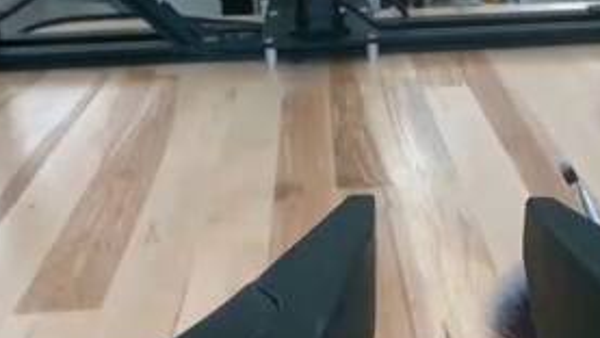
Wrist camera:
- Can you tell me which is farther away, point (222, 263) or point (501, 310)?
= point (222, 263)
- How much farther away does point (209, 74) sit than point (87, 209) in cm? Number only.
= 21.5
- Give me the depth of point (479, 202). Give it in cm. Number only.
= 45.6
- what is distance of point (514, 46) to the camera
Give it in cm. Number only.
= 72.7
